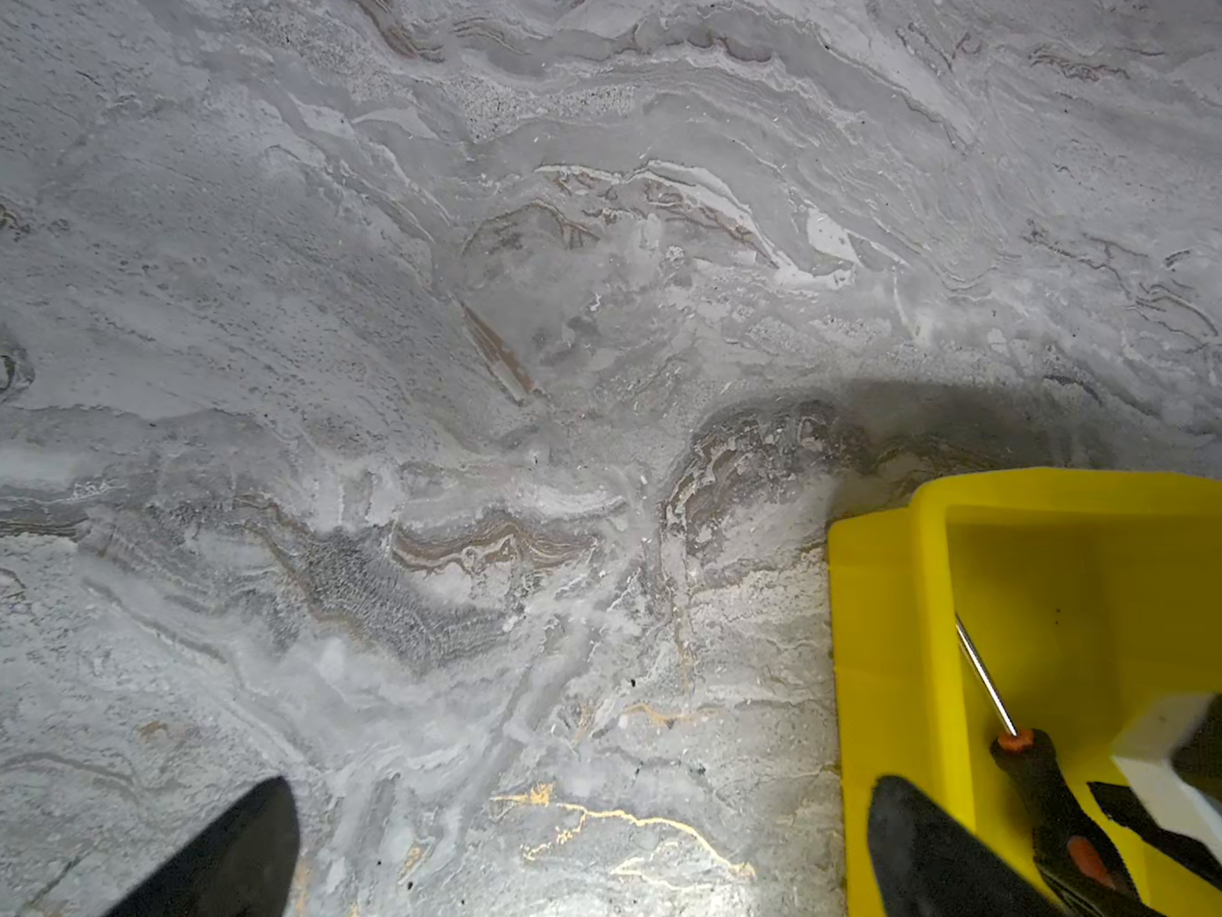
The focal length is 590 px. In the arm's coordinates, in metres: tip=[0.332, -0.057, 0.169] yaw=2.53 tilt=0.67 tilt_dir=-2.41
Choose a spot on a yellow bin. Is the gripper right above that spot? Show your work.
Yellow bin: at (1126, 586)
Where the gripper would land: (518, 688)
Offset right in the picture: about 0.310 m
Offset up in the picture: about 0.039 m
Picture right, in the arm's axes = (cos(yaw), sin(yaw)) = (cos(2.53), sin(2.53)) = (-0.819, 0.574)
Picture up, in the arm's axes = (-sin(yaw), cos(yaw)) = (-0.574, -0.819)
Move = offset right * picture right + offset up * picture up = 0.310 * (-0.819, 0.574) + 0.039 * (-0.574, -0.819) = (-0.276, 0.146) m
New position = tip + move = (0.332, -0.057) + (-0.276, 0.146) = (0.056, 0.089) m
Length of the move = sqrt((-0.276)^2 + 0.146^2) = 0.312 m
Lined up (within 0.02 m)? 0.312 >= 0.02, so no
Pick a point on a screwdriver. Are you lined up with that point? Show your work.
Screwdriver: at (1068, 835)
Where the gripper would land: (518, 688)
Offset right in the picture: about 0.242 m
Offset up in the picture: about -0.063 m
Picture right, in the arm's axes = (cos(yaw), sin(yaw)) = (cos(2.53), sin(2.53)) = (-0.819, 0.574)
Picture up, in the arm's axes = (-sin(yaw), cos(yaw)) = (-0.574, -0.819)
Move = offset right * picture right + offset up * picture up = 0.242 * (-0.819, 0.574) + (-0.063) * (-0.574, -0.819) = (-0.162, 0.191) m
New position = tip + move = (0.332, -0.057) + (-0.162, 0.191) = (0.170, 0.134) m
Length of the move = sqrt((-0.162)^2 + 0.191^2) = 0.250 m
Lined up (within 0.02 m)? 0.250 >= 0.02, so no
